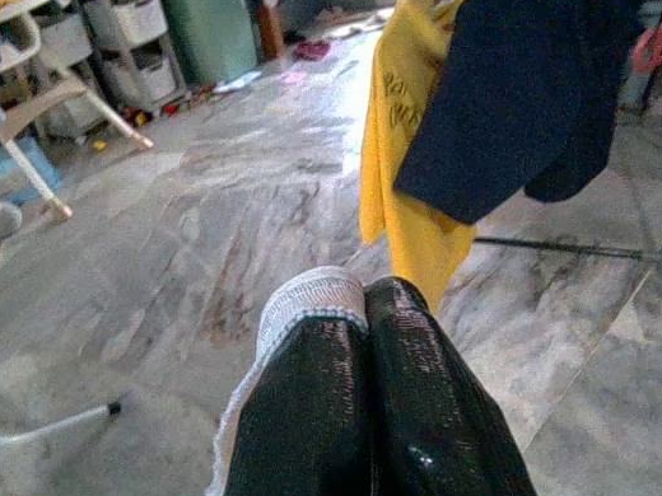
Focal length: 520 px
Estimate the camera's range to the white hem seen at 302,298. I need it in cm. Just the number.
8.3
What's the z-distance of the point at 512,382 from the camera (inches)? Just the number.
39.9
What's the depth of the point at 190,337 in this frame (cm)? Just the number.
122.7
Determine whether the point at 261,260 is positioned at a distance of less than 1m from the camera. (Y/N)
N
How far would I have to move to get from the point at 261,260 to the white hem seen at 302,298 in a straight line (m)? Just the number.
1.336
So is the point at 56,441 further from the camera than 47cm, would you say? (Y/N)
Y
